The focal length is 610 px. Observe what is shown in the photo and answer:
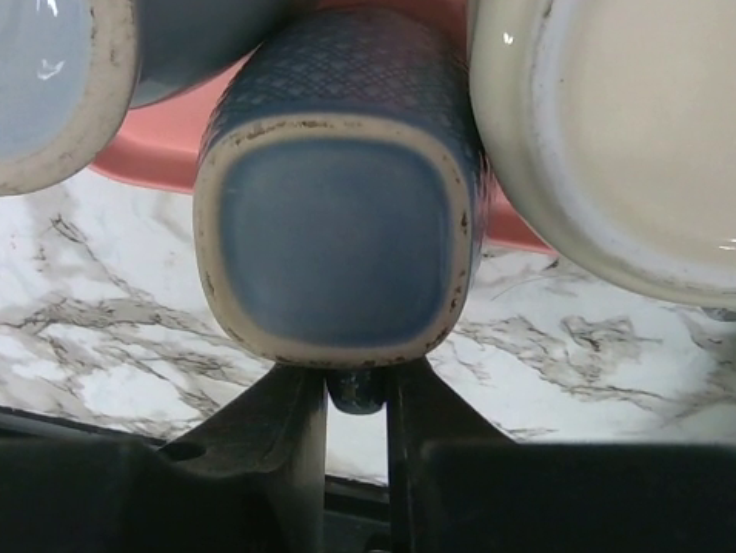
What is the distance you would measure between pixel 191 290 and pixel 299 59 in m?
0.153

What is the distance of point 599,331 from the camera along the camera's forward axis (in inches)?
8.64

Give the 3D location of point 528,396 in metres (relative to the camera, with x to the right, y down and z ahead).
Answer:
(0.066, 0.049, 0.246)

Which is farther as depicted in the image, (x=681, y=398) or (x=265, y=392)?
(x=681, y=398)

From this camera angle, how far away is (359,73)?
98 millimetres

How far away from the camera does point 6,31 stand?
8.0 centimetres

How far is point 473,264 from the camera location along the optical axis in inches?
4.14

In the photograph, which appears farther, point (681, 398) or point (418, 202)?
point (681, 398)

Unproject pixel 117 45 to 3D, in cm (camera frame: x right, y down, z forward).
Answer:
(-3.1, -2.9, 7.5)

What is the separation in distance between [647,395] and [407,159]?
190mm

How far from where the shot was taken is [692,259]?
0.093m

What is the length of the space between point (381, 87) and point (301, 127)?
0.60 inches

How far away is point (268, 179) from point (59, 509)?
6.7cm

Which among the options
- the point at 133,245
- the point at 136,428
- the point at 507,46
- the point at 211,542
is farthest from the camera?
the point at 136,428

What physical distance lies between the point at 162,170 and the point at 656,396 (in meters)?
0.202

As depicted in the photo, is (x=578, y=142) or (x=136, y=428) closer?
(x=578, y=142)

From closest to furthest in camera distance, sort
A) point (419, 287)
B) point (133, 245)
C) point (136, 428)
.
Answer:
point (419, 287) → point (133, 245) → point (136, 428)

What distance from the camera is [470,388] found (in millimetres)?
248

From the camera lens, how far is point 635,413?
24.3 centimetres

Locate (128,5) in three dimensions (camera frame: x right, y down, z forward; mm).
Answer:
(-29, -33, 72)

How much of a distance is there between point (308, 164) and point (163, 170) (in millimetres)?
120

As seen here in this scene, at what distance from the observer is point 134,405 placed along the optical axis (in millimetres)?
291

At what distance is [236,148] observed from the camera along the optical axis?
9.2 centimetres
